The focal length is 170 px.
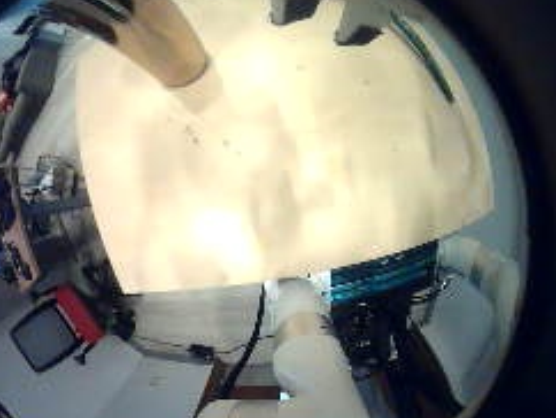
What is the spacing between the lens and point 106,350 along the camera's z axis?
0.719 metres

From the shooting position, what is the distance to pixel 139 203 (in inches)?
10.28

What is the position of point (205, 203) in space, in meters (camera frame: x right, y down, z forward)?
(-0.120, -0.012, 0.275)

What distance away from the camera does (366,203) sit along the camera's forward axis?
300mm

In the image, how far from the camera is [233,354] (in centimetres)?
109.8

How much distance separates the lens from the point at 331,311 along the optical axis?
36.6 centimetres

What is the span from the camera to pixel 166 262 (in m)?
0.278

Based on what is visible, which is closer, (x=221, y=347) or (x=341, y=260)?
(x=341, y=260)

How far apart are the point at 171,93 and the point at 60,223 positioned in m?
1.917

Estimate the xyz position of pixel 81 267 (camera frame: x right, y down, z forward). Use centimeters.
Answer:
(-184.3, 52.0, 85.0)

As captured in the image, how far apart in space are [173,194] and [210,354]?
1.478m

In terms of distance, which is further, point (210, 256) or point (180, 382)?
point (180, 382)

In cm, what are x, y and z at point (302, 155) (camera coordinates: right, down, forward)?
(4.1, -8.6, 28.3)

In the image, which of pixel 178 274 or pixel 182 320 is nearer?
pixel 178 274

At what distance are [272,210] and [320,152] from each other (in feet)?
0.399

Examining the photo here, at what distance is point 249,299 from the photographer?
1048mm

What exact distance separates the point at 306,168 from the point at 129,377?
6.661 feet

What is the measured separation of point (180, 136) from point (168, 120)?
42 millimetres

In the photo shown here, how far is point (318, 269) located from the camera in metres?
0.307

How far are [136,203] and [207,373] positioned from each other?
1.536 m

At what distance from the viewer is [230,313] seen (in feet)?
3.434
